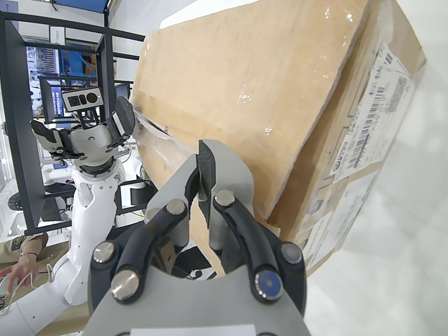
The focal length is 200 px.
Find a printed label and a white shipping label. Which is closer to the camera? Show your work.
Printed label: at (354, 196), depth: about 17.1 cm
White shipping label: at (377, 118), depth: about 12.6 cm
Depths: 12.6 < 17.1
Answer: white shipping label
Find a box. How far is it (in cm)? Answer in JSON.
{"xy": [304, 82], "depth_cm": 9.9}
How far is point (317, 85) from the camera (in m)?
0.094
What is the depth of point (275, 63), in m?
0.114
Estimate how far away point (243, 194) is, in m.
0.089
